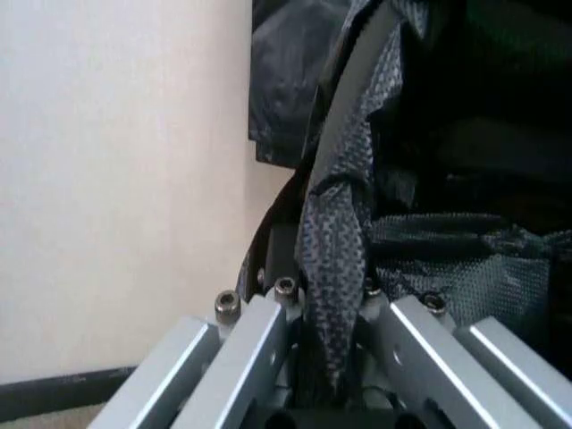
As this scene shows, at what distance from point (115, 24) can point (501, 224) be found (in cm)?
36.3

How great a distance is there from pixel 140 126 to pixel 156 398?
1.119 ft

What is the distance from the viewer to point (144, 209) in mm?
386

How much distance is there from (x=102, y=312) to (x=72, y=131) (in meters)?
0.205

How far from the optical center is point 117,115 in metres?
0.337

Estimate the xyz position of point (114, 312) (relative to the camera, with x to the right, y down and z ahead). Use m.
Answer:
(-0.256, 0.108, 0.431)

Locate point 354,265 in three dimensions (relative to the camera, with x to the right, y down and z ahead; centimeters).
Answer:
(2.1, 1.1, 9.0)

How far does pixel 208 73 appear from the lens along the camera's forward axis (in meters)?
0.345

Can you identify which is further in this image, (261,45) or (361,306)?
(261,45)

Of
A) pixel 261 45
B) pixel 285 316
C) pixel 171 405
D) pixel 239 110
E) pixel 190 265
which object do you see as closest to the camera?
pixel 171 405

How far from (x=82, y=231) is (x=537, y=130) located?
0.456m

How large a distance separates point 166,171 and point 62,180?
121mm

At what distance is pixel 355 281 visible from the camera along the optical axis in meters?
0.089

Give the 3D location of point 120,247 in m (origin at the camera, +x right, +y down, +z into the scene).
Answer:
(-0.229, 0.032, 0.397)

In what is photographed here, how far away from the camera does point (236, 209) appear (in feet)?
1.382

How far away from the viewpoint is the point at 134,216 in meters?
0.387

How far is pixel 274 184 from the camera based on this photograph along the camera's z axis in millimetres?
423

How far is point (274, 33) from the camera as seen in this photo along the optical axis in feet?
0.957

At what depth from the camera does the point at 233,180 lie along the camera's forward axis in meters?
0.405

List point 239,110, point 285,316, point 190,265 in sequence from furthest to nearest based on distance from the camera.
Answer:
point 190,265 > point 239,110 > point 285,316

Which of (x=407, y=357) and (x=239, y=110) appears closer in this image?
(x=407, y=357)

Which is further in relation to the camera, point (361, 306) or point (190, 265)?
point (190, 265)

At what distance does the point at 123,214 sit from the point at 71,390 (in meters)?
0.252
